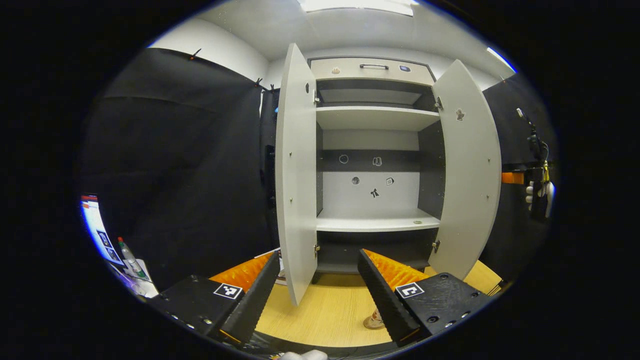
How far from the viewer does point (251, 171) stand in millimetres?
1034

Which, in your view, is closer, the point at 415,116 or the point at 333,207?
the point at 415,116

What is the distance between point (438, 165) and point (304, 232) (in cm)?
53.2

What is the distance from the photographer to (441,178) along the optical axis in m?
0.466

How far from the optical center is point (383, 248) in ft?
2.115

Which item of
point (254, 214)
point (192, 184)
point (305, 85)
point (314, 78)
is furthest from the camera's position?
point (254, 214)

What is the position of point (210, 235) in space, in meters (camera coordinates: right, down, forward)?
(-0.635, 0.338, 0.702)

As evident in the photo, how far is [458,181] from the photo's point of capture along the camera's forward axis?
0.353 meters

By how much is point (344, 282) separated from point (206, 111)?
1.170 metres

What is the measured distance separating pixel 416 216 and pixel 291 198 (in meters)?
0.525

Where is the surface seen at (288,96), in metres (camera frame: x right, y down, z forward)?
(-0.062, -0.176, 0.246)

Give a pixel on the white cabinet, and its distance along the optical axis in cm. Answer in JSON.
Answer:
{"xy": [375, 150], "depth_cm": 69.6}

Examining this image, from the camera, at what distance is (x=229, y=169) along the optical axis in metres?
0.852

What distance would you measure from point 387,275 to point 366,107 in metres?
0.513

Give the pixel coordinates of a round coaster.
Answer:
(371, 326)

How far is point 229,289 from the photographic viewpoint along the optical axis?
0.065 m

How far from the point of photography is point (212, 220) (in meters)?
0.725

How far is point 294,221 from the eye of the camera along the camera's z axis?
29.7 centimetres

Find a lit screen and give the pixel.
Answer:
[95,225]

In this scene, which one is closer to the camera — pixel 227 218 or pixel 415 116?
pixel 415 116
